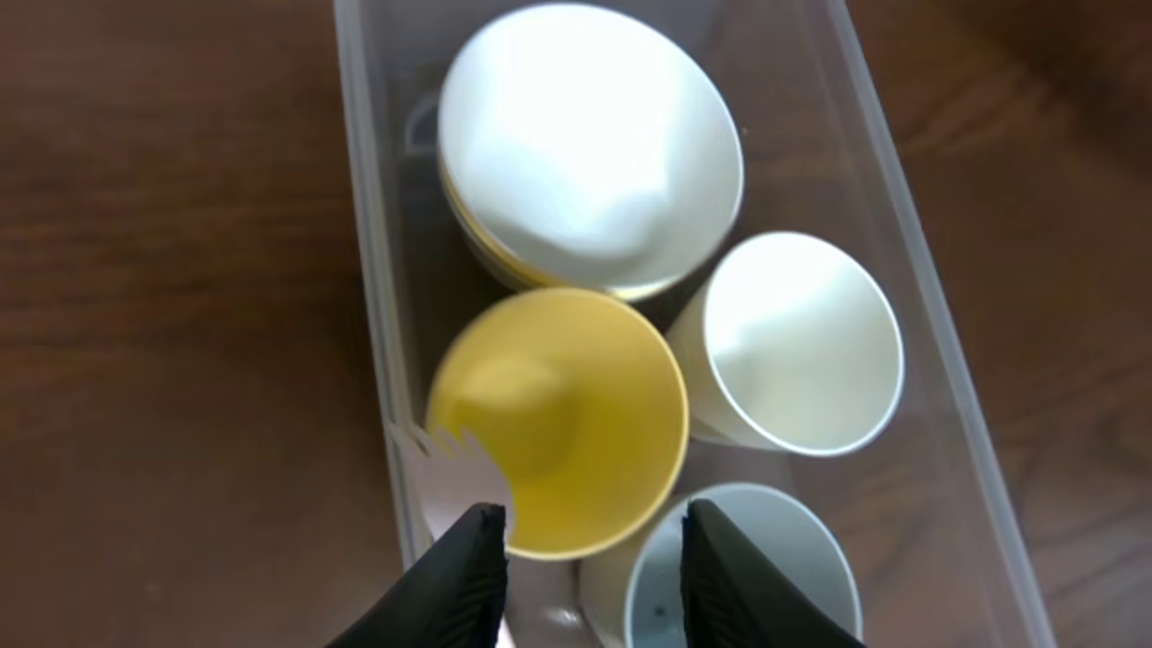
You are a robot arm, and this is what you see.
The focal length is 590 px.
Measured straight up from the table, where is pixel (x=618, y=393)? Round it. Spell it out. Seven centimetres.
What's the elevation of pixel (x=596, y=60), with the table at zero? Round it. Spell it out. Five centimetres.
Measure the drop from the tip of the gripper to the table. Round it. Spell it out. Fifteen centimetres.
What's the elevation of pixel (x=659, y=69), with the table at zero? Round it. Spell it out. Six centimetres.
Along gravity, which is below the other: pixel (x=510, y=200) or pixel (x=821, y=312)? Pixel (x=510, y=200).
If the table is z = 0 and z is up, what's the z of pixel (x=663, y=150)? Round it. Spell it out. Four centimetres.
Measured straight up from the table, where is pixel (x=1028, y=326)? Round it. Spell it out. Zero centimetres.
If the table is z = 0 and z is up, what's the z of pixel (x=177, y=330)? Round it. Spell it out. Zero centimetres.
